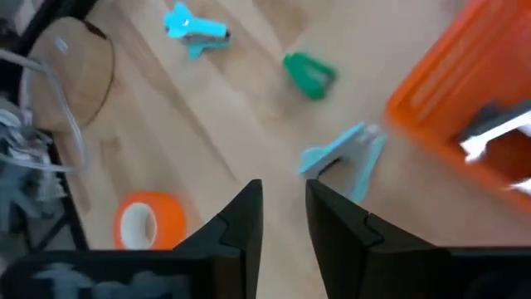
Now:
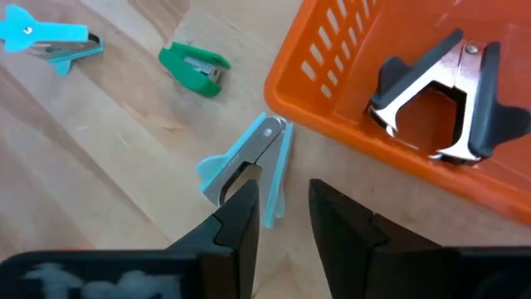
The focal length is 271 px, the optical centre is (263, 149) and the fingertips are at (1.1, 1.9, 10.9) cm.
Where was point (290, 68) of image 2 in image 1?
[408, 94]
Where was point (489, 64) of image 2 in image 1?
out of view
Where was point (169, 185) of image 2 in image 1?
[265, 162]
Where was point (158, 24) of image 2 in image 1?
[279, 31]
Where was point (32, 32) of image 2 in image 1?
[189, 25]
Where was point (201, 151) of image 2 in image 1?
[298, 140]
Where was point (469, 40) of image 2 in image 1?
out of view
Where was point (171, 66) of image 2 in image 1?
[293, 71]
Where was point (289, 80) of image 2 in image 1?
[405, 102]
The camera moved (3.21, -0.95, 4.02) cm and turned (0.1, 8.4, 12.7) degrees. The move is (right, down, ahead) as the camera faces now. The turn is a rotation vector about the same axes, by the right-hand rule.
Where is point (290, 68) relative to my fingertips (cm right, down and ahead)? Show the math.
In image 1: (408, 94)
Lens distortion: small
With the camera's turn undone = (408, 94) rotated by (-0.1, -8.4, -12.7) degrees = (346, 73)
Parallax in x = 346 − 290 = 56 px
Pixels from centre = 346 − 263 = 83 px
Depth = (focal length × move right − pixels from centre × move ahead) ÷ parallax = (271 × 3.21 − 83 × 4.02) ÷ 56 = (869.91 − 333.66) ÷ 56 = 536.25 ÷ 56 = 9.6 cm
Right of the camera = (x − centre x) × depth ÷ focal length = (290 − 263) × 9.6 ÷ 271 = 1.0 cm
Down from the camera = (y − centre y) × depth ÷ focal length = (68 − 149) × 9.6 ÷ 271 = -2.9 cm
Offset = (right, down, depth) − fingertips = (1.0, -2.9, 9.6) − (1.1, 1.9, 10.9) = (-0.1, -4.8, -1.3) cm
If I closed now, would that point be between the fingertips? no
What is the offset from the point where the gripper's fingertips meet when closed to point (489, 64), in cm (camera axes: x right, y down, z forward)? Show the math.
In image 1: out of view, so can't triangulate
Depth ≈ 10.4 cm
Right of the camera = (x − centre x) × depth ÷ focal length = (489 − 263) × 10.4 ÷ 271 = 8.7 cm
Down from the camera = (y − centre y) × depth ÷ focal length = (64 − 149) × 10.4 ÷ 271 = -3.3 cm
Offset = (right, down, depth) − fingertips = (8.7, -3.3, 10.4) − (1.1, 1.9, 10.9) = (7.6, -5.2, -0.5) cm
If I closed now, would that point be between the fingertips? no
